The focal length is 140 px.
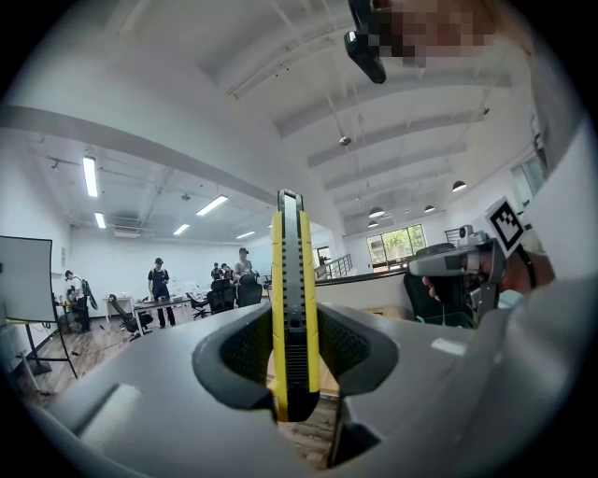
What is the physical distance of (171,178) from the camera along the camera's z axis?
106.42 inches

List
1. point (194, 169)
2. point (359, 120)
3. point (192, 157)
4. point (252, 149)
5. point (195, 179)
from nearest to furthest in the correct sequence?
point (192, 157) < point (194, 169) < point (252, 149) < point (359, 120) < point (195, 179)

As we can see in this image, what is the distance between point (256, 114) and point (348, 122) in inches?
82.15

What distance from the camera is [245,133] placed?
158.4 centimetres

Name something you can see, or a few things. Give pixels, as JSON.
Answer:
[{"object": "knife", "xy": [294, 317]}]

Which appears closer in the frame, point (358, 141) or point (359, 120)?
point (359, 120)

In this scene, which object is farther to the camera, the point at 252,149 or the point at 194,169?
the point at 252,149

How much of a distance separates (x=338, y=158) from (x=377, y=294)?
393.3 centimetres

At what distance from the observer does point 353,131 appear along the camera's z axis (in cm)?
285.3

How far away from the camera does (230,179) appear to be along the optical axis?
1364 millimetres

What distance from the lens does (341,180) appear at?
5.08 m

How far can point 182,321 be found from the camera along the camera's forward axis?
2.87 meters

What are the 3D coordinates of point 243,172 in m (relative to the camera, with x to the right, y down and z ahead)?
(-0.603, -0.726, 1.461)

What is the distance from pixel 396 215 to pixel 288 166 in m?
7.06

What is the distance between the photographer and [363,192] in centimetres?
597.4

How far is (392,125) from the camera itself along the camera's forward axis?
2.70m

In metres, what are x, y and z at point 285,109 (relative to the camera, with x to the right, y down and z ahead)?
(-0.206, -2.356, 2.088)

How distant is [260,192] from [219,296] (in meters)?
1.72
